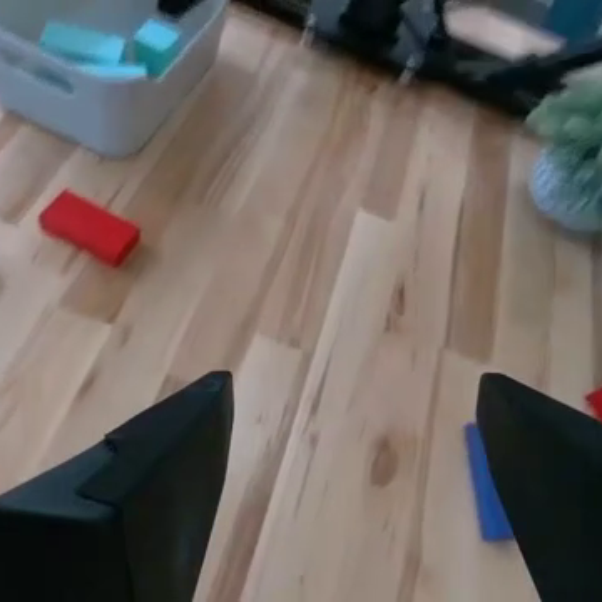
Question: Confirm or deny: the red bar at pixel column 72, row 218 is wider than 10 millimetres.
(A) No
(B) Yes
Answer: B

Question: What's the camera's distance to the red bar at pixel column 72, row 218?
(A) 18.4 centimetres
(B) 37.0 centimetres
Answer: B

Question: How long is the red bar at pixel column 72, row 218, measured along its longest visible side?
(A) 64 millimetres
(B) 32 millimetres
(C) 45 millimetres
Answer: A

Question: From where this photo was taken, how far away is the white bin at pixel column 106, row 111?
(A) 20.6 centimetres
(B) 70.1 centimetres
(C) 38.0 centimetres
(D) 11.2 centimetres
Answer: C

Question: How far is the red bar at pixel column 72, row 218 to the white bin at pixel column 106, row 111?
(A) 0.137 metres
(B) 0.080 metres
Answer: B

